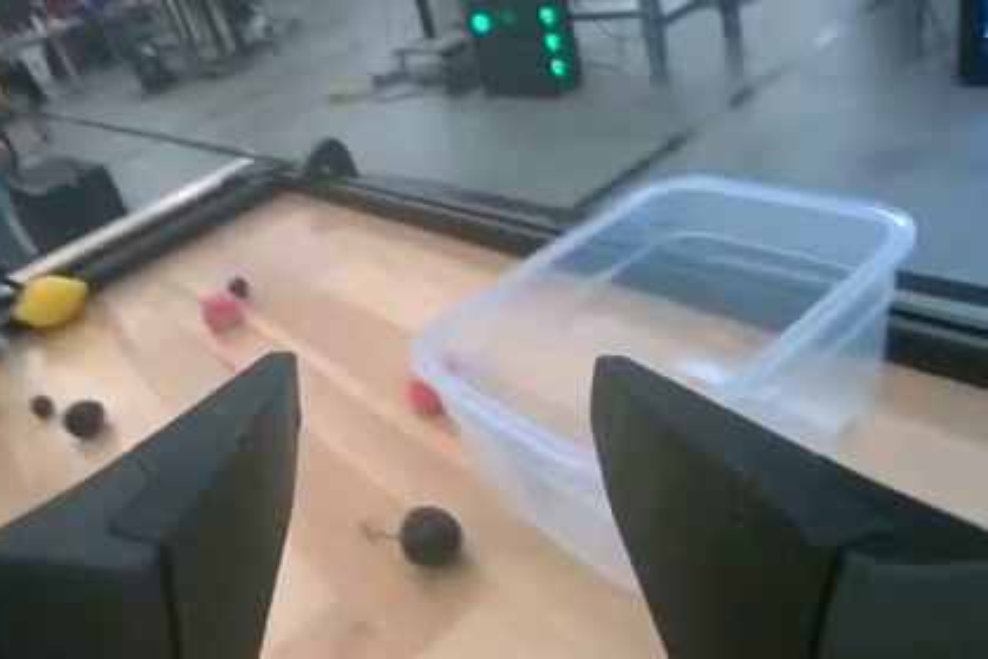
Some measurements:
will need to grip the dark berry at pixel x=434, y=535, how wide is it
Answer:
26 millimetres
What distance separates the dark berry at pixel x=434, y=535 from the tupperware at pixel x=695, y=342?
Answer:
169 millimetres
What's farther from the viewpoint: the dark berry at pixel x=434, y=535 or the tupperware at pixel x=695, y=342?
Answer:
the tupperware
